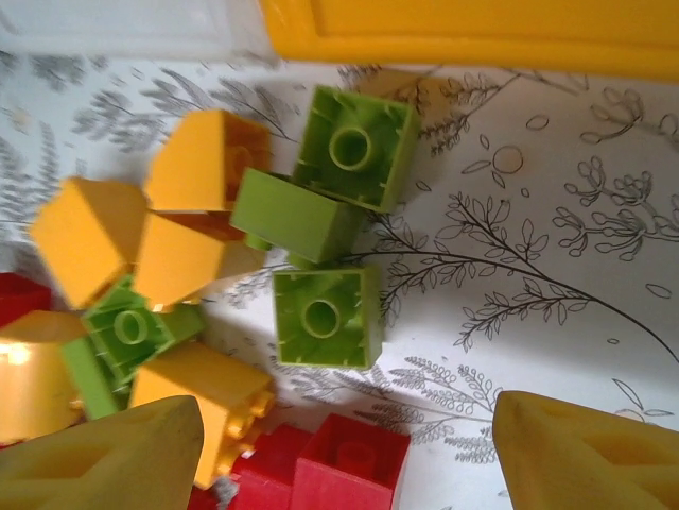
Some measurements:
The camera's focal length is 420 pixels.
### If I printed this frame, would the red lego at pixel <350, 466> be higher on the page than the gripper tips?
No.

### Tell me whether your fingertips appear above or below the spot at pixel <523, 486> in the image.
Above.

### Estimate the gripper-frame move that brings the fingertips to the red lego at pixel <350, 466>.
0.2 centimetres to the right / 4.5 centimetres down / 2.1 centimetres forward.

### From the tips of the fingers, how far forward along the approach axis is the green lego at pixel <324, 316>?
4.7 centimetres.

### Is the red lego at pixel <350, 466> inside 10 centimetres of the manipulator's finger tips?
Yes.

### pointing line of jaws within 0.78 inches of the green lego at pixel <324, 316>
Yes.

